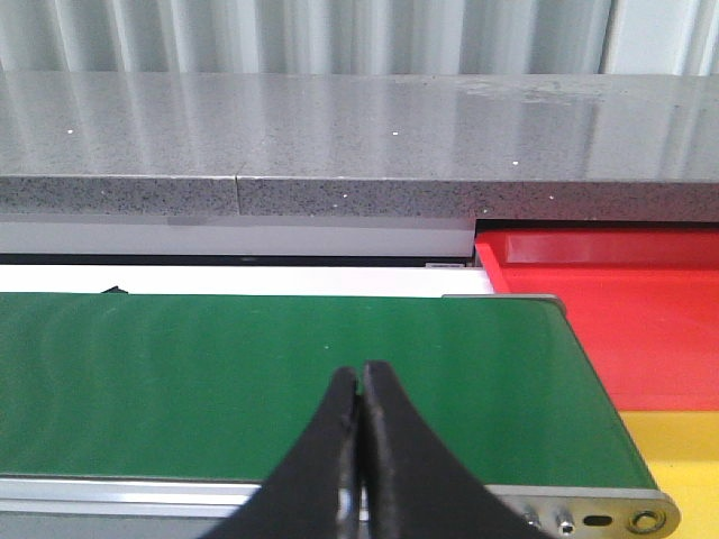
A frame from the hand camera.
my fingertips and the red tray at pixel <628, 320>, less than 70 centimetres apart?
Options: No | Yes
Yes
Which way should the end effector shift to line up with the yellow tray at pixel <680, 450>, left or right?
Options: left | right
right
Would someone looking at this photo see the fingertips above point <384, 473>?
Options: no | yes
yes
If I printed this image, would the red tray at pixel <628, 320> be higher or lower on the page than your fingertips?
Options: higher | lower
higher
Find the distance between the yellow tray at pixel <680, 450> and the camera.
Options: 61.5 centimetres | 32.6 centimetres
32.6 centimetres
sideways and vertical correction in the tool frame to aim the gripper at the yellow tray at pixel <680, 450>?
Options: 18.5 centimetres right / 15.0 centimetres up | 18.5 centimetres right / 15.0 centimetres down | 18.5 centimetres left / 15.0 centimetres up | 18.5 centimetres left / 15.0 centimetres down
18.5 centimetres right / 15.0 centimetres down
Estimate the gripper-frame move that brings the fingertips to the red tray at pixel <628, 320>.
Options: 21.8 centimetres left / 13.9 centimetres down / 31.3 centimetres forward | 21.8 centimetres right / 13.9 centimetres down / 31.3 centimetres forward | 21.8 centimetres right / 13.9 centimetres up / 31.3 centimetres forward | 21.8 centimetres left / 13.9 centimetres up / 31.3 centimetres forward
21.8 centimetres right / 13.9 centimetres down / 31.3 centimetres forward
